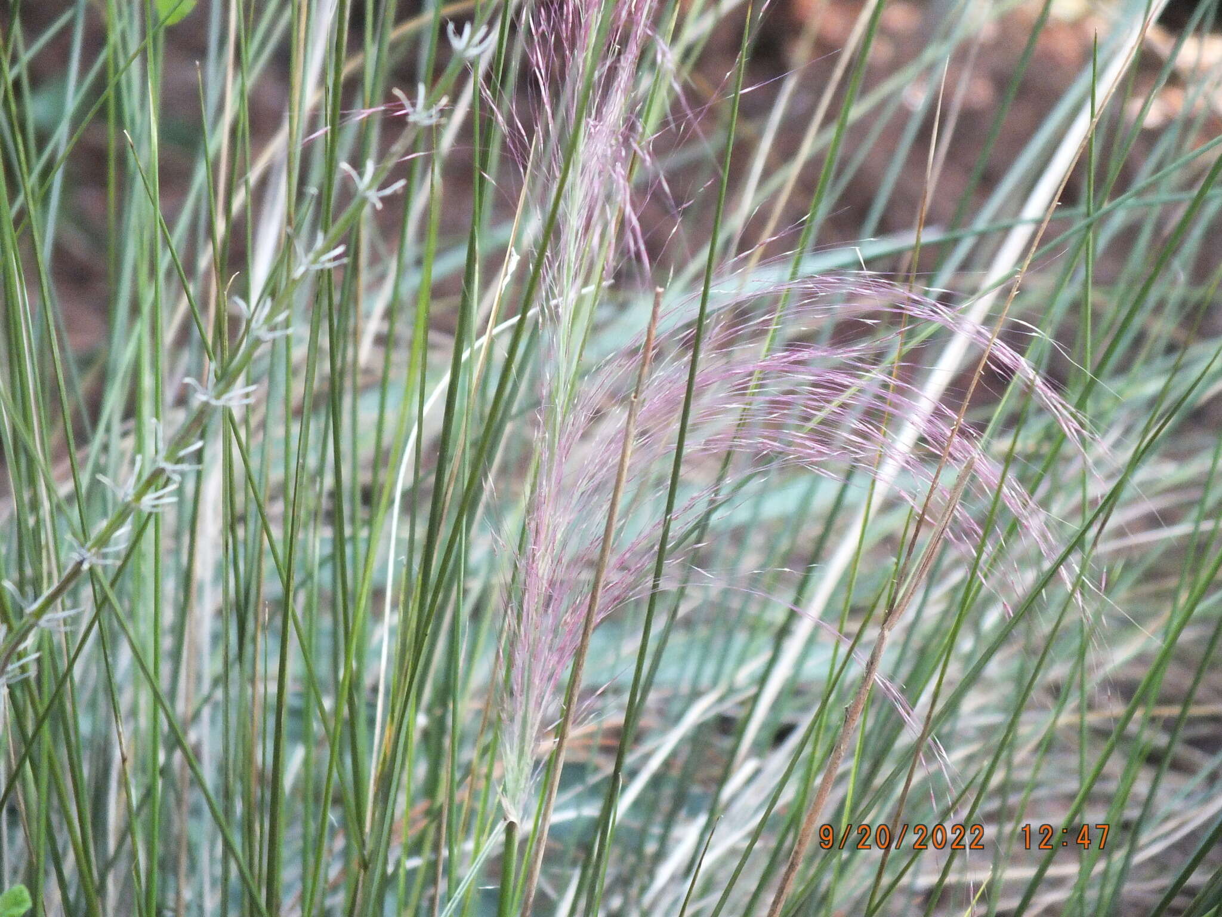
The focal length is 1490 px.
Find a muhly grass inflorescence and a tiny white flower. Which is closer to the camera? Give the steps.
Muhly grass inflorescence: at (756, 438), depth ≈ 38.6 cm
Tiny white flower: at (147, 499), depth ≈ 30.5 cm
Depths: 30.5 < 38.6
Closer: tiny white flower
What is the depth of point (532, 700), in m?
0.388
